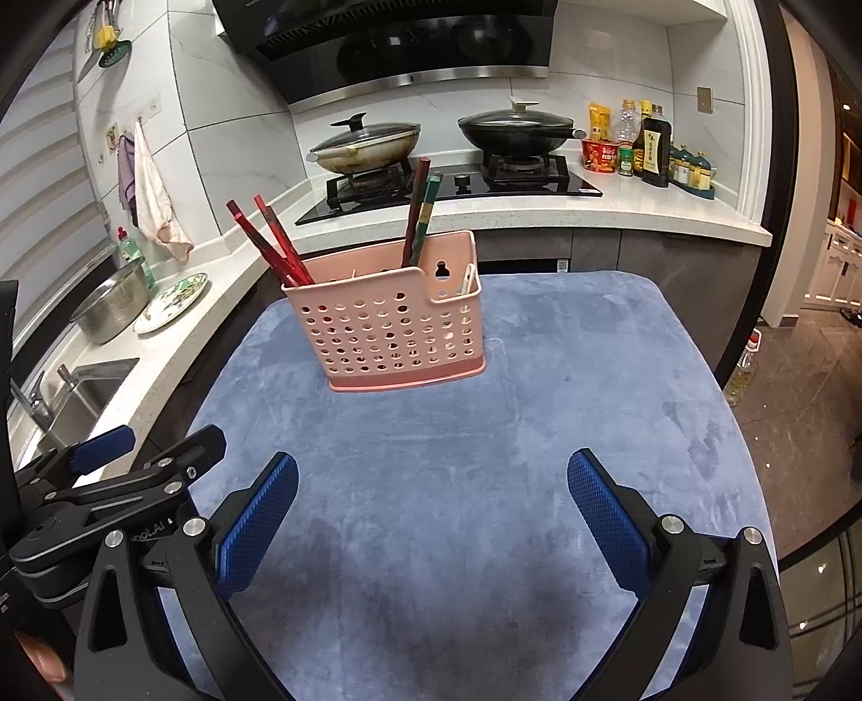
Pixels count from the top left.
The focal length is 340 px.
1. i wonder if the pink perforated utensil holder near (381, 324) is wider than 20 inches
No.
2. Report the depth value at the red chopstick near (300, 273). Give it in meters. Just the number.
0.320
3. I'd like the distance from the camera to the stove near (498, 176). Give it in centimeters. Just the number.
77.1
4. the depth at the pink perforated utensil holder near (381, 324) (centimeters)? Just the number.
31.6
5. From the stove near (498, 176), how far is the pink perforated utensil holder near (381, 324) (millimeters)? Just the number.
680
